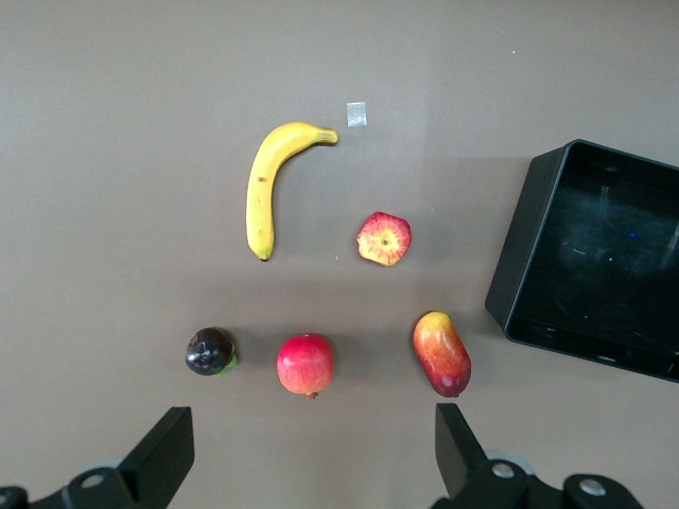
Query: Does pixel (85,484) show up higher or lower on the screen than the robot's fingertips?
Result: In the photo, pixel (85,484) appears lower than the robot's fingertips.
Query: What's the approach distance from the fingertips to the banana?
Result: Close to 36.1 cm.
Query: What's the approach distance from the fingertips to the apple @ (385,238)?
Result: Close to 34.2 cm.
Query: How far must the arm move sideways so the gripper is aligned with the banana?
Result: From here, 5.2 cm to the left.
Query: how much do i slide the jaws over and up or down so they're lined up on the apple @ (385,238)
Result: Shift 6.2 cm to the right and 5.8 cm up.
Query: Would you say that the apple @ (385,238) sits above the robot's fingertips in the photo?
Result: Yes.
